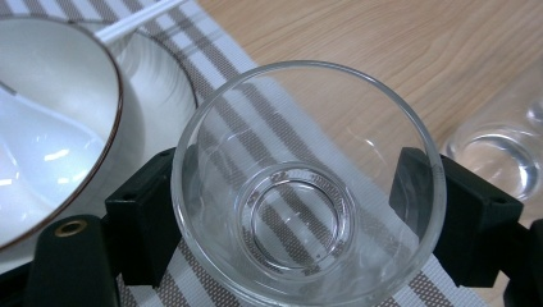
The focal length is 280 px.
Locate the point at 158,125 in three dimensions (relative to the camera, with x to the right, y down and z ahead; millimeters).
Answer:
(-77, -19, 189)

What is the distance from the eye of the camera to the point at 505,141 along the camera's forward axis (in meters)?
0.178

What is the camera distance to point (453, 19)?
0.729ft

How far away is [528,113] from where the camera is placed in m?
0.186

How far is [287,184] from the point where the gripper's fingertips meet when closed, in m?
0.048

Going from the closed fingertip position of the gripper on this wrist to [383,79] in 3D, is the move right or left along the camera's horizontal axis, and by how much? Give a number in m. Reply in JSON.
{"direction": "right", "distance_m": 0.073}

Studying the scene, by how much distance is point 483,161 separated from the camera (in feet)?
0.571

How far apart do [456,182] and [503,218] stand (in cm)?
1.3

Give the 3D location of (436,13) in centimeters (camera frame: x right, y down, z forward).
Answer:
(13.4, -11.5, 22.5)

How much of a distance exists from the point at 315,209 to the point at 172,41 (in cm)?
17.5

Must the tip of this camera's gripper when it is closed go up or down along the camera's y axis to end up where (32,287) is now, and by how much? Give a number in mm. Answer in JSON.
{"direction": "down", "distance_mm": 16}

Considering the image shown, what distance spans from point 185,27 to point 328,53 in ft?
0.392

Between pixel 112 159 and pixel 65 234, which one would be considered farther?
pixel 112 159

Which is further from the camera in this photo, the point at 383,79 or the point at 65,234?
the point at 383,79

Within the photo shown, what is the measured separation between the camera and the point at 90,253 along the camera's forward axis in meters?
0.056

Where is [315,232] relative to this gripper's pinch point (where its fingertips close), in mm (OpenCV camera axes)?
(14, 35, 37)

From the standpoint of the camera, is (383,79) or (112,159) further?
(383,79)

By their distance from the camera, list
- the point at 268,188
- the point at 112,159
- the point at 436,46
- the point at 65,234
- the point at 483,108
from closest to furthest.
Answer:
1. the point at 65,234
2. the point at 112,159
3. the point at 268,188
4. the point at 483,108
5. the point at 436,46

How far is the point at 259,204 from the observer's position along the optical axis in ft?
0.525

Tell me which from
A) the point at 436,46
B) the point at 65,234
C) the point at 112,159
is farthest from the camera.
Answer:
the point at 436,46

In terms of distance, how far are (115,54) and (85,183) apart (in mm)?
126

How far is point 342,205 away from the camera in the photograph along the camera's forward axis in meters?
0.145

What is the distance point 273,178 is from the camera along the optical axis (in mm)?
159

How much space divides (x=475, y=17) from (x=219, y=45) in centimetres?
20.7

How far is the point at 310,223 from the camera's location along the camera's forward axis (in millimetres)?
154

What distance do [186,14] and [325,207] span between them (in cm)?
19.7

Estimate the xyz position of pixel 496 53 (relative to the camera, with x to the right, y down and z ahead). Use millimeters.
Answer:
(170, -76, 209)
